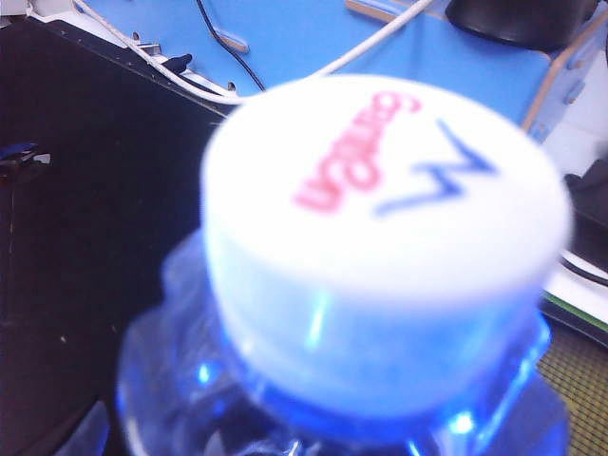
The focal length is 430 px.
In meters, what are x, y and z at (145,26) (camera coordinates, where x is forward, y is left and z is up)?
(0.425, 0.160, 0.196)

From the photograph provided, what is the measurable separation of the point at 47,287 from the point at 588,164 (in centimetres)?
35.0

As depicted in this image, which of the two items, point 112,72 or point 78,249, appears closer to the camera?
point 78,249

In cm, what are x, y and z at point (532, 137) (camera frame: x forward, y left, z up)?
(26.4, -13.6, 5.4)

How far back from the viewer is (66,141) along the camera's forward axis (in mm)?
288

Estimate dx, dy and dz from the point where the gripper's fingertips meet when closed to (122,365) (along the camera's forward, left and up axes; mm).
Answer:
(92, 72, -23)

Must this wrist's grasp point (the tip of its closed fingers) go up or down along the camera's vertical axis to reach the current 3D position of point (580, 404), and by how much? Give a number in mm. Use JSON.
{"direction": "down", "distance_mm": 49}

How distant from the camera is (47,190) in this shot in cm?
25.6

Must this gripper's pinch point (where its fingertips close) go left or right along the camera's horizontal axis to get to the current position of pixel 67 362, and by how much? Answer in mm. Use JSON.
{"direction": "left", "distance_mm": 96}

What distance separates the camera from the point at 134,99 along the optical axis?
12.79 inches

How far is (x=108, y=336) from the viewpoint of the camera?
0.198 meters

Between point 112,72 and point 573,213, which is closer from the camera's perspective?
point 573,213

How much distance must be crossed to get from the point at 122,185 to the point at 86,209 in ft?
0.082

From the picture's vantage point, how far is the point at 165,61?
39.1 cm

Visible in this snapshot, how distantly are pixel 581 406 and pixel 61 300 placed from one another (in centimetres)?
25.6

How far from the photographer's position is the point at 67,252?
0.746ft

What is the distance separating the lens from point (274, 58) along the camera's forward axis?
339 mm

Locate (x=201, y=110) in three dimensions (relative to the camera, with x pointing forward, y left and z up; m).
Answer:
(0.321, 0.080, 0.086)

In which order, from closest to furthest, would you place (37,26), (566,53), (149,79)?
(566,53) → (149,79) → (37,26)

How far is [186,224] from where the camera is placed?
0.245 meters

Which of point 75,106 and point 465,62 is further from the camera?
point 75,106

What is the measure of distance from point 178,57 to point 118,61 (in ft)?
0.189

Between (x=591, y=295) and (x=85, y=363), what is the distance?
273mm

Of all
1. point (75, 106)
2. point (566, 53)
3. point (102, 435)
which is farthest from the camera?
point (75, 106)

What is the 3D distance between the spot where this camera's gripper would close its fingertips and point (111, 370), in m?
0.122

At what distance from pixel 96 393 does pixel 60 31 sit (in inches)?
13.91

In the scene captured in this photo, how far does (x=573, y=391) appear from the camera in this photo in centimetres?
21.4
